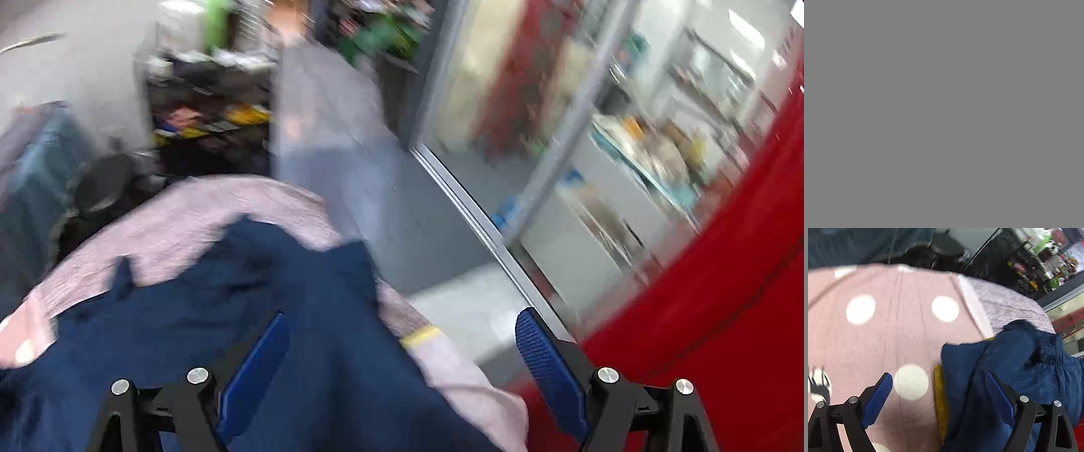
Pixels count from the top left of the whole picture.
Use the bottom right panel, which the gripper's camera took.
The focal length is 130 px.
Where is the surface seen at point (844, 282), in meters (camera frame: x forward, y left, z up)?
(0.221, 0.241, 0.135)

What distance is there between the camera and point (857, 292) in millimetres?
228

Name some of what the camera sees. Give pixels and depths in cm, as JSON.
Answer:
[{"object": "navy blue garment", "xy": [1010, 363], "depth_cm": 15.8}, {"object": "dark stool", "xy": [946, 247], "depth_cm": 77.8}, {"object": "yellow strip", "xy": [940, 401], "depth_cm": 18.8}]

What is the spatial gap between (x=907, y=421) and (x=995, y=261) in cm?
89.2

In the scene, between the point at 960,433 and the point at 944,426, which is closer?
the point at 960,433

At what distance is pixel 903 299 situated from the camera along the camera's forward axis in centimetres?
27.0

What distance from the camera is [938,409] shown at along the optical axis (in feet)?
0.602

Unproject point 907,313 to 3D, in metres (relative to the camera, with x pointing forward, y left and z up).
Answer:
(0.259, 0.080, 0.055)

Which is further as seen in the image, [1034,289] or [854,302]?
[1034,289]

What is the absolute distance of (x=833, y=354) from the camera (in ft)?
0.518

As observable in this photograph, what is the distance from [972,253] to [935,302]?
115.3cm

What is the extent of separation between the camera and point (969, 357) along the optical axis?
184 mm

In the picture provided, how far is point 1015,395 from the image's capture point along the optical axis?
75 millimetres

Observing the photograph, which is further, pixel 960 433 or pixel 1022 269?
pixel 1022 269

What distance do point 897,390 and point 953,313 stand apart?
0.208 meters

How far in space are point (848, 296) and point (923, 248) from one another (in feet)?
2.419

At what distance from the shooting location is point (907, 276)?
0.983ft

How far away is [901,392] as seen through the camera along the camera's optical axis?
0.182 m
